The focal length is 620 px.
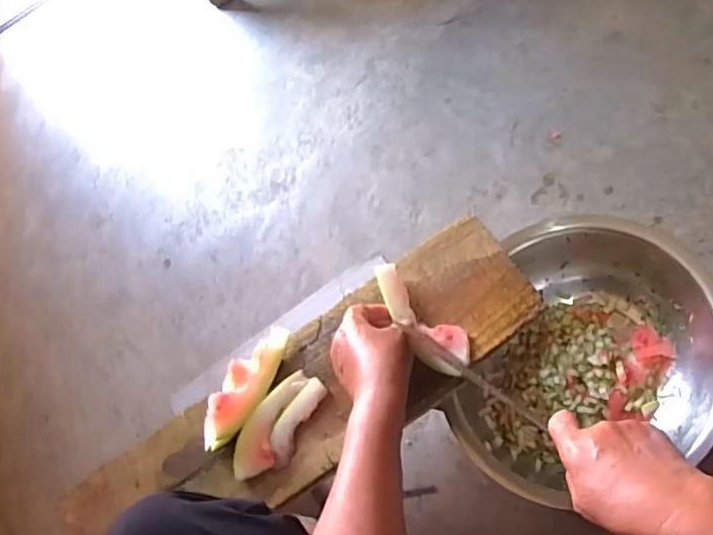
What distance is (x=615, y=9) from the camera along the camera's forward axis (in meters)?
0.959

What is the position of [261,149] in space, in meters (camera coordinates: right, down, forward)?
(-0.171, -0.202, 1.063)

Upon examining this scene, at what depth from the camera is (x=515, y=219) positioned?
2.812ft

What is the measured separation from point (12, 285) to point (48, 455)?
1.257ft

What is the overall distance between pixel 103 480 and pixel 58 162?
84.4cm

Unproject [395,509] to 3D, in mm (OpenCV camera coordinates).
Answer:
(22, 176, 427)

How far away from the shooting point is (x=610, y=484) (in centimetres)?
35.6

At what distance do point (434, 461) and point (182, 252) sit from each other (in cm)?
54.8

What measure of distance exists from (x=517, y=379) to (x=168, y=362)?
0.551 metres

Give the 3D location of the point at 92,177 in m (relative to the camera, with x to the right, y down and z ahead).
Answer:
(-0.557, -0.179, 1.194)

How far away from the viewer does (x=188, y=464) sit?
0.645 metres

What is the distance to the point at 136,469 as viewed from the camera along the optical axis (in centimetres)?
66.7

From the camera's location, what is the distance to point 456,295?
61.4cm

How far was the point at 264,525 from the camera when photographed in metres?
0.406

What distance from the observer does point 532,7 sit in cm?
100.4

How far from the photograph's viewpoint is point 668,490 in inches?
13.15
